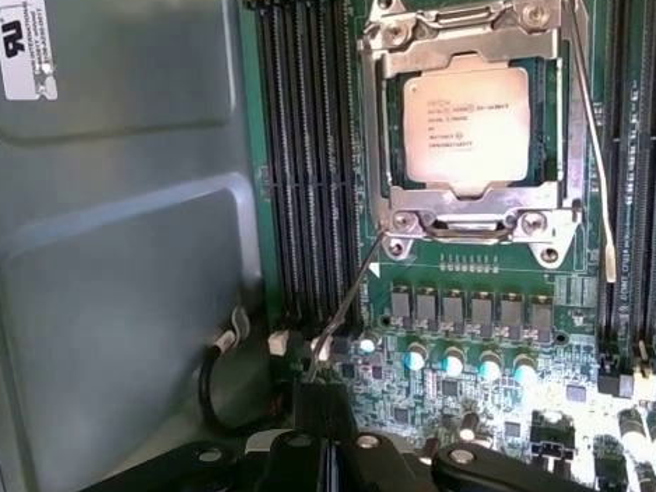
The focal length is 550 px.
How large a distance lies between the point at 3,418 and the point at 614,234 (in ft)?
0.65

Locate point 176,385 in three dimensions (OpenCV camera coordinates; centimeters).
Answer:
(-5.9, 5.4, 21.0)

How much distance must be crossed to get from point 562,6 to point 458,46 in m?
0.03

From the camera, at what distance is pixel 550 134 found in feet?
0.63

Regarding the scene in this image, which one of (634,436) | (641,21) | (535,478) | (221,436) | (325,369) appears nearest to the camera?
(535,478)

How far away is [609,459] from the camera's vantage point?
0.22 metres

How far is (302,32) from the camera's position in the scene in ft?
0.71

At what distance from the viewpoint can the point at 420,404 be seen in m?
0.24

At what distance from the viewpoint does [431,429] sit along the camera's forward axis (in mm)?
245

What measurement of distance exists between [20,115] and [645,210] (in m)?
0.19

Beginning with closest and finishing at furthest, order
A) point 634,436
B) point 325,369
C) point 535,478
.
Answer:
point 535,478
point 634,436
point 325,369

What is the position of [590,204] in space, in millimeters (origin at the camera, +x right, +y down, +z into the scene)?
(90, -14, 196)

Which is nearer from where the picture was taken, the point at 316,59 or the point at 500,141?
the point at 500,141

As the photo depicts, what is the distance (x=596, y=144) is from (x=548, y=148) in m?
0.01

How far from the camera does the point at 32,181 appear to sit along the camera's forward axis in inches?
5.52

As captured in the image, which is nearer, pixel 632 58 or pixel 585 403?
pixel 632 58

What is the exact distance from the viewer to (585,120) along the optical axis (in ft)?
0.62

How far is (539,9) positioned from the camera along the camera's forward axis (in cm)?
18.3

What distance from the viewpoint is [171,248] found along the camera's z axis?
202mm

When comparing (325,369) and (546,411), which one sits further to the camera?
(325,369)

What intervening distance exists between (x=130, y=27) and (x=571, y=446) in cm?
22.3

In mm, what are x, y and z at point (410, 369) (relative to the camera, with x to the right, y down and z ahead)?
(35, 53, 240)

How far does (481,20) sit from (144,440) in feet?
0.62
